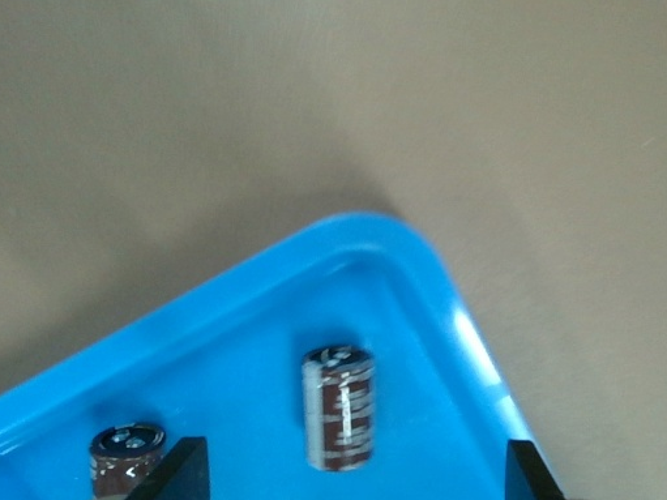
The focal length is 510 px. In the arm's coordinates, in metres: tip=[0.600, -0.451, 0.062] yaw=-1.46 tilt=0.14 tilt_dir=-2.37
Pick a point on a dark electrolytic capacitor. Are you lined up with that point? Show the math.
Dark electrolytic capacitor: pixel (337, 371)
Where the gripper would land: (355, 409)
Error right in the image ≈ -0.006 m
Error up in the image ≈ 0.017 m
Image right, in the arm's axes = (cos(yaw), sin(yaw)) = (cos(-1.46), sin(-1.46)) = (0.111, -0.994)
Image up, in the arm's axes = (-sin(yaw), cos(yaw)) = (0.994, 0.111)
Move = error right × image right + error up × image up = -0.006 × (0.111, -0.994) + 0.017 × (0.994, 0.111) = (0.016, 0.008) m
New position = tip + move = (0.600, -0.451) + (0.016, 0.008) = (0.616, -0.443) m
Length of the move = √(0.016² + 0.008²) = 0.018 m
Lined up (within 0.02 m)? 0.018 < 0.02, so yes
